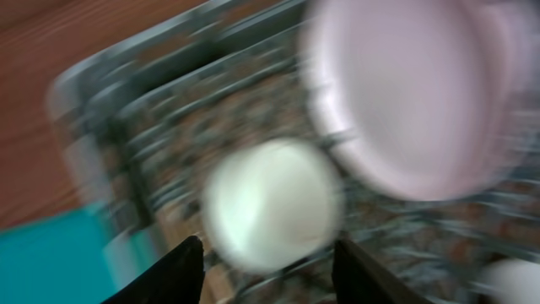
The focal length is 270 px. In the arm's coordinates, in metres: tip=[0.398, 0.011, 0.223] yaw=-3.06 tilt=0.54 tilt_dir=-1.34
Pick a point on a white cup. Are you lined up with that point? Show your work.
White cup: at (272, 199)
Going straight down, the gripper lands at: (281, 212)
Offset right in the picture ≈ -0.006 m
Offset up in the picture ≈ 0.010 m
Picture right, in the arm's axes = (cos(yaw), sin(yaw)) = (cos(-3.06), sin(-3.06)) = (-0.997, -0.082)
Picture up, in the arm's axes = (-sin(yaw), cos(yaw)) = (0.082, -0.997)
Move = offset right · picture right + offset up · picture up = -0.006 · (-0.997, -0.082) + 0.010 · (0.082, -0.997) = (0.007, -0.009) m
Target = tip + move = (0.398, 0.011) + (0.007, -0.009) = (0.405, 0.002) m
Length of the move = √(0.007² + (-0.009)²) = 0.011 m
Lined up (within 0.02 m)? 0.011 < 0.02, so yes
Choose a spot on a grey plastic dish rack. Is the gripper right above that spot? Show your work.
Grey plastic dish rack: at (121, 98)
Going straight down, the gripper lands at: (281, 212)
Offset right in the picture ≈ -0.182 m
Offset up in the picture ≈ 0.113 m
Picture right, in the arm's axes = (cos(yaw), sin(yaw)) = (cos(-3.06), sin(-3.06)) = (-0.997, -0.082)
Picture up, in the arm's axes = (-sin(yaw), cos(yaw)) = (0.082, -0.997)
Move = offset right · picture right + offset up · picture up = -0.182 · (-0.997, -0.082) + 0.113 · (0.082, -0.997) = (0.191, -0.098) m
Target = tip + move = (0.398, 0.011) + (0.191, -0.098) = (0.589, -0.087) m
Length of the move = √(0.191² + (-0.098)²) = 0.215 m
Lined up (within 0.02 m)? 0.215 ≥ 0.02, so no
